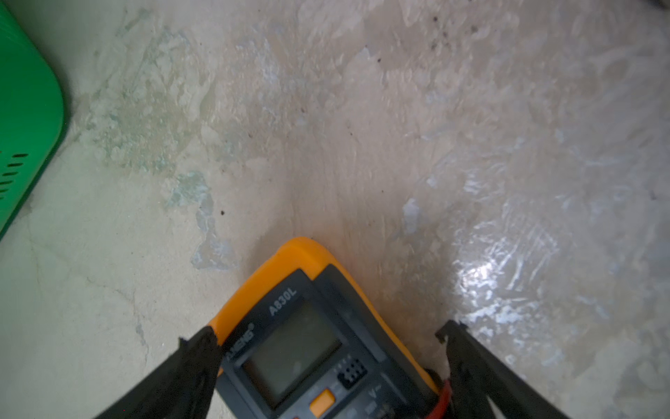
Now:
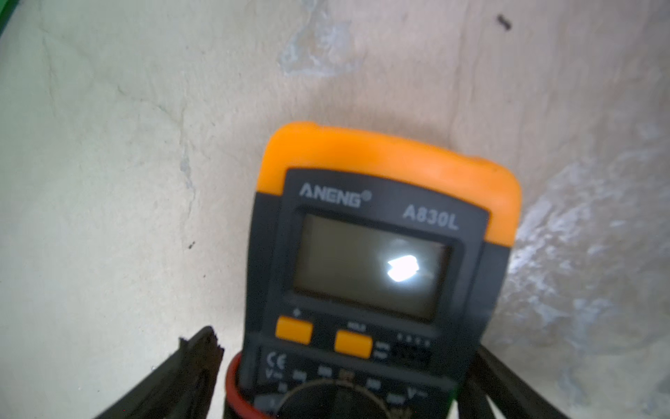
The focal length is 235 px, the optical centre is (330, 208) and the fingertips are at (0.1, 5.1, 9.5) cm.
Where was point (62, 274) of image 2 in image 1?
[50, 418]
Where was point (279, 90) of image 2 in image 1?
[194, 280]
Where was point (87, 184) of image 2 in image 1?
[68, 345]
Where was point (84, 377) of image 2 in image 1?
out of view
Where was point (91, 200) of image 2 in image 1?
[72, 357]
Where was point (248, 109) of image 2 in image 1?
[176, 292]
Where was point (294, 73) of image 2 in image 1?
[202, 269]
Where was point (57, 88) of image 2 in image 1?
[42, 278]
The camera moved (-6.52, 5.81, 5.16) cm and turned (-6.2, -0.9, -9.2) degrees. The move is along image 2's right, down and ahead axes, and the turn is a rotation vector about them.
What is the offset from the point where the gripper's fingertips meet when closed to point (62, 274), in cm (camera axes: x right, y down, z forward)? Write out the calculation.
Match in image 1: (50, 418)
Lens distortion: small, but non-square pixels can throw off triangulation
Depth by eye ≈ 15.8 cm
Right of the camera ≈ -18.1 cm
Down from the camera ≈ 4.2 cm
Offset = (right, down, depth) - fingertips = (-18.1, 4.2, 15.8) - (0.1, 5.1, 9.5) = (-18.2, -0.9, 6.3) cm
Would the fingertips close on that exact spot? no
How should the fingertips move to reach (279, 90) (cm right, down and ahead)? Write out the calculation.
Match in image 1: (194, 280)
Lens distortion: small, but non-square pixels can throw off triangulation
Depth by eye ≈ 9.9 cm
Right of the camera ≈ -2.1 cm
Down from the camera ≈ -4.6 cm
Offset = (right, down, depth) - fingertips = (-2.1, -4.6, 9.9) - (0.1, 5.1, 9.5) = (-2.2, -9.7, 0.4) cm
Would the fingertips close on that exact spot? no
